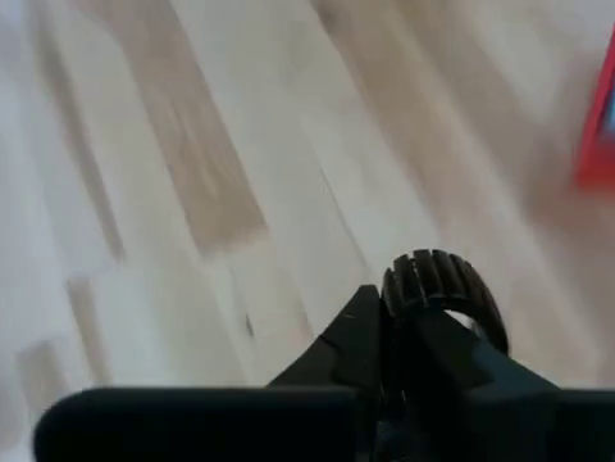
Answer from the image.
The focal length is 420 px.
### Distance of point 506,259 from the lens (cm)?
21.0

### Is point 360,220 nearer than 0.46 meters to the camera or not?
Yes

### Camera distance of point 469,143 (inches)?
8.9

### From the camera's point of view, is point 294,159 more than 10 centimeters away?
Yes

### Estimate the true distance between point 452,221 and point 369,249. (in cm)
4.8

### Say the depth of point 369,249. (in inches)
9.0

